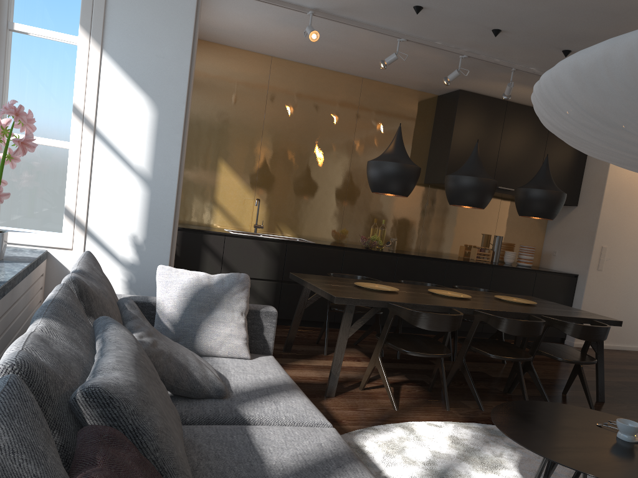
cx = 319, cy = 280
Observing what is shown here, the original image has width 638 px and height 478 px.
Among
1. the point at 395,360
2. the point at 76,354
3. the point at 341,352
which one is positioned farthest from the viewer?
the point at 395,360

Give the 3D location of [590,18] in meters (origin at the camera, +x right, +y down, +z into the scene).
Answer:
(1.89, -1.82, 3.84)

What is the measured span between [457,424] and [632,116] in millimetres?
2568

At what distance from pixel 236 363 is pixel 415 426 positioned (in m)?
1.29

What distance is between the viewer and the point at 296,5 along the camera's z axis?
4336 mm

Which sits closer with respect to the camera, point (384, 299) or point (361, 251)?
point (384, 299)

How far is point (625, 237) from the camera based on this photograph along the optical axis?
681 centimetres

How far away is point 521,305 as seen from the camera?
4.52 metres

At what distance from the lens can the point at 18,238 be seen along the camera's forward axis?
2864 mm

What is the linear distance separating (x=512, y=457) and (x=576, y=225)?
4767 millimetres

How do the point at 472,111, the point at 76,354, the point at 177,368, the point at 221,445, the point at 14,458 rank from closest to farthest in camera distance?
the point at 14,458
the point at 76,354
the point at 221,445
the point at 177,368
the point at 472,111

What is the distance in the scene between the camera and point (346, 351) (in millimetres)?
4968

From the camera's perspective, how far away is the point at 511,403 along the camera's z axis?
2494 mm

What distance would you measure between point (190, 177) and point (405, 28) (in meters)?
2.64

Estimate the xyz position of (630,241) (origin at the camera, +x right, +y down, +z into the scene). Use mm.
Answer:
(3878, -480, 6851)

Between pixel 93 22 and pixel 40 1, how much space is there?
19367mm

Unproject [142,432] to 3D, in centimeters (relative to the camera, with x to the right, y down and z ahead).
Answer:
(-35, 30, 110)

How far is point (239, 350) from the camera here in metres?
2.71

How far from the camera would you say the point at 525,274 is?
21.6 feet

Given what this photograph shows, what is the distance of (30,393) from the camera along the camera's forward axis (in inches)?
33.7

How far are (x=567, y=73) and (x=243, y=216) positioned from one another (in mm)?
5009

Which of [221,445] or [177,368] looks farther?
[177,368]

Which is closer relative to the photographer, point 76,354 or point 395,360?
point 76,354
